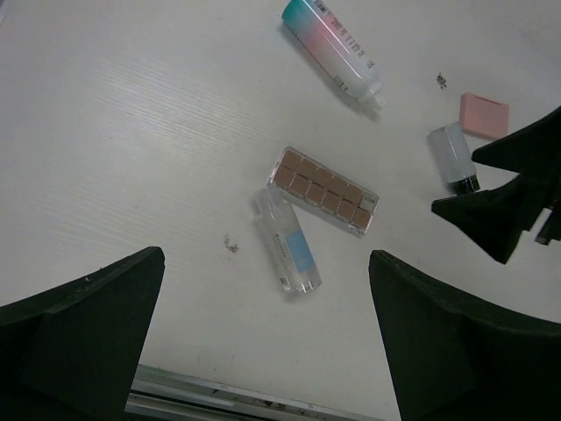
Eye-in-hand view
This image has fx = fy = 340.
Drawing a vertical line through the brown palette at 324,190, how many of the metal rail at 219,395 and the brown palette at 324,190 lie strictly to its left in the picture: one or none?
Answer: one
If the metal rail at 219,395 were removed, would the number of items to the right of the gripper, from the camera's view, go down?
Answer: no
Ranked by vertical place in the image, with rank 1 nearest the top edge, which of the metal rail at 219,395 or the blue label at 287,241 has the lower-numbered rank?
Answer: the blue label
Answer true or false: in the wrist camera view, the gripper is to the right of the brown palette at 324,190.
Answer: false
